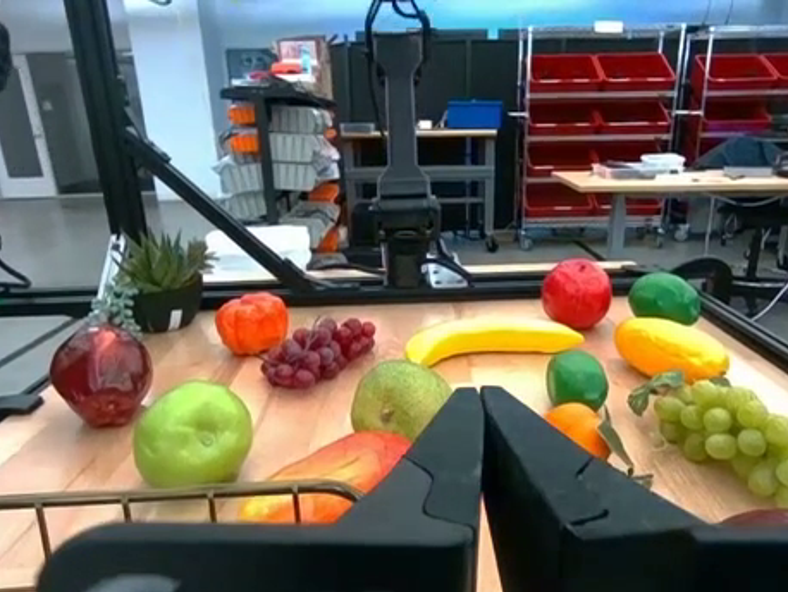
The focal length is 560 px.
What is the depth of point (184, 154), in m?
5.363
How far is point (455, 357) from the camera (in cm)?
58.4
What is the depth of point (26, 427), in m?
0.469
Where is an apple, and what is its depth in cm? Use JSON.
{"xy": [100, 367], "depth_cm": 44.9}
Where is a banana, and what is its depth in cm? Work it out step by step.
Position in the image: (486, 334)
Edges: (407, 346), (571, 328)
Size in pixels = sqrt((571 - 407)**2 + (346 - 328)**2) = 165 px
Physical size ~ 17.4 cm
Depth = focal length * physical size / size in pixels = 560 * 17.4 / 165 = 59.1 cm
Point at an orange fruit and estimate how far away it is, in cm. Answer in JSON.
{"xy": [582, 415], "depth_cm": 38.3}
